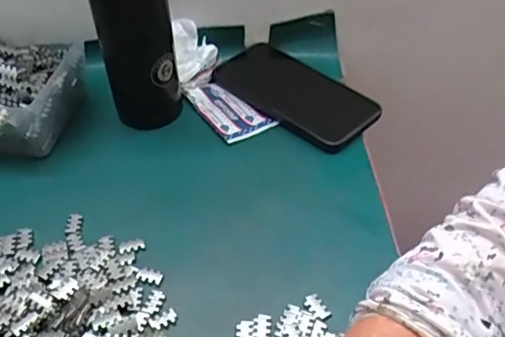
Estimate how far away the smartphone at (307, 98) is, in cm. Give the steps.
Opposite edges: (231, 57), (361, 134)
Real size across the view ≈ 14.7 cm
Size in pixels = √((361 − 231)² + (134 − 57)²) = 151 px
Focal length ≈ 550 px
Depth = focal length × real size / size in pixels = 550 × 14.7 / 151 = 53.5 cm
